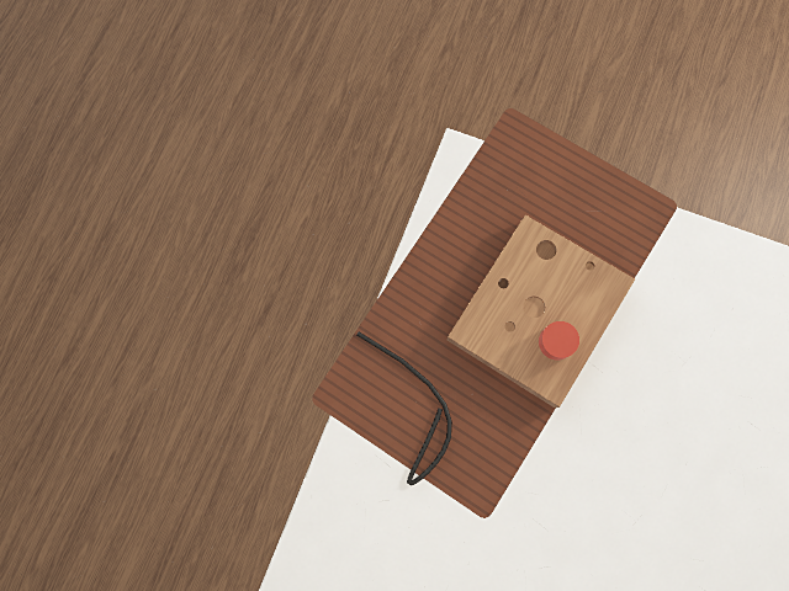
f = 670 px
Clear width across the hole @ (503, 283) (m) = 0.013
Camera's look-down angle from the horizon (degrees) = 78
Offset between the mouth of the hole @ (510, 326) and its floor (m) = 0.005
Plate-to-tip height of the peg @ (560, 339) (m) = 0.025
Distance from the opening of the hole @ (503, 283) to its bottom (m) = 0.018
